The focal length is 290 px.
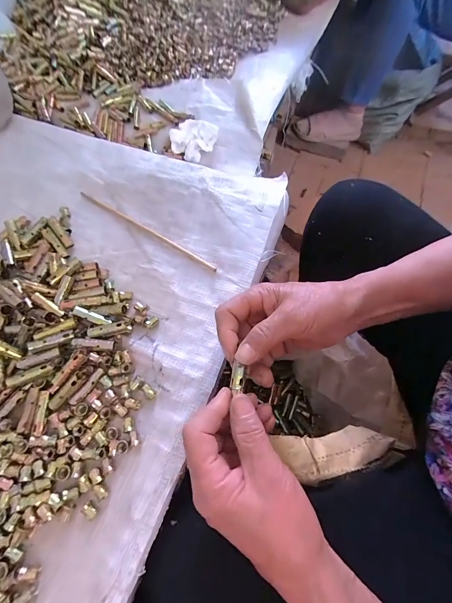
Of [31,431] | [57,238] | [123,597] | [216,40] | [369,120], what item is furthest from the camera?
[369,120]

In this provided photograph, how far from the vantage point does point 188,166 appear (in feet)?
1.29

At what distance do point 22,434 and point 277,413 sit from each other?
368 mm

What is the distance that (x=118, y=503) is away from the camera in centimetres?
25.0

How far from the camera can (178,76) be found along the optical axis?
0.49 meters

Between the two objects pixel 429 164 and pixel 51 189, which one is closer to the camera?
pixel 51 189

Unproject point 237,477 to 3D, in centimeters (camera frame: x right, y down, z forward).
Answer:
(0.8, 11.7, 19.1)

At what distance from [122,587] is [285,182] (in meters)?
0.44

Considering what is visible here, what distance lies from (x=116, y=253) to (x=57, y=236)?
0.228 ft

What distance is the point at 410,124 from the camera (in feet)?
3.67

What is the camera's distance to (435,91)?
1.11m

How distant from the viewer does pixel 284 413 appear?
502 mm

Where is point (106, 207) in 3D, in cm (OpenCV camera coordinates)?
(-15.8, -12.4, 38.1)

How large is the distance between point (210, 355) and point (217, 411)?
0.305 feet

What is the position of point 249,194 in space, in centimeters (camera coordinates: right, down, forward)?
(2.9, -13.4, 35.9)

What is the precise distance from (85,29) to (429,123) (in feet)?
4.04

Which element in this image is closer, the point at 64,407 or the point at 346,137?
the point at 64,407

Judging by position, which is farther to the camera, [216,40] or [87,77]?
[216,40]

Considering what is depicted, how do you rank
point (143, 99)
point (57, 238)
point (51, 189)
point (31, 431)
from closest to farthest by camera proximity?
point (31, 431) < point (57, 238) < point (51, 189) < point (143, 99)

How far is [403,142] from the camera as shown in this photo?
113.7 centimetres

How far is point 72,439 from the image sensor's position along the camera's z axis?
0.867 feet

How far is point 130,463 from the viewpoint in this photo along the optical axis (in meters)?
0.26

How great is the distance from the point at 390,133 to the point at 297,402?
114.1 cm
